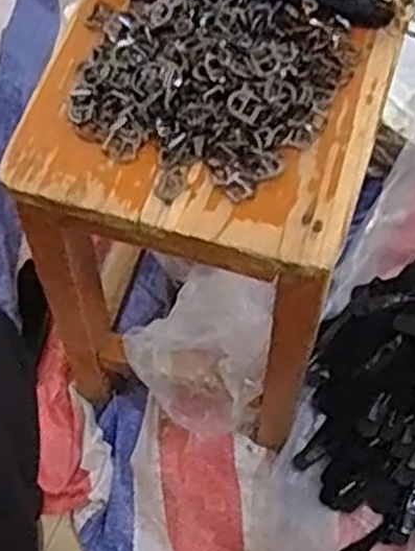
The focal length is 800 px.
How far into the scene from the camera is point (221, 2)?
1.855ft

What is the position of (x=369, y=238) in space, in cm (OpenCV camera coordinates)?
(17.4, -3.8, 88.1)

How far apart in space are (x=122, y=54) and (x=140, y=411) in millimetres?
381

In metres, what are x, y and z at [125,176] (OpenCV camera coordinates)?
(-0.052, -0.062, 0.516)

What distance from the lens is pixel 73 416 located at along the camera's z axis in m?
0.810

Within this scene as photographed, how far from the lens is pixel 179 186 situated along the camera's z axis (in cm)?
51.3

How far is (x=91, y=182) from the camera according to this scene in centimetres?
51.5

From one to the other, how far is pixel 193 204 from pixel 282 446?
35.6 cm

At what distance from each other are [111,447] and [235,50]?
40.7 centimetres

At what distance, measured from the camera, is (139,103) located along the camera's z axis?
20.89 inches

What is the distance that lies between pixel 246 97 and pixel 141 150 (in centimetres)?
7.5

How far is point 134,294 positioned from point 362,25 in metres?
0.441

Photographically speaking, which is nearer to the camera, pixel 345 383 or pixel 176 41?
pixel 176 41

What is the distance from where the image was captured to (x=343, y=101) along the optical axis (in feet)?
1.788

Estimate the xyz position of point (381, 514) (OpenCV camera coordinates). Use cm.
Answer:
(17.4, 24.0, 78.1)

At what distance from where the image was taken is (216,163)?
0.516 metres

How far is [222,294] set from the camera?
28.50 inches

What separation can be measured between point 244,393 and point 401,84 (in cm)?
48.7

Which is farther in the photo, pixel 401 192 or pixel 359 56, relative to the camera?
pixel 401 192

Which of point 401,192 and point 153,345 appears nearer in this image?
point 153,345

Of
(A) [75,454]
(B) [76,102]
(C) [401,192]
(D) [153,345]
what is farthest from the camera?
(C) [401,192]

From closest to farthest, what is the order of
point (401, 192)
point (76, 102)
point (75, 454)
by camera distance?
point (76, 102) < point (75, 454) < point (401, 192)

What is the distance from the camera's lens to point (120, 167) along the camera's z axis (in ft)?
1.702
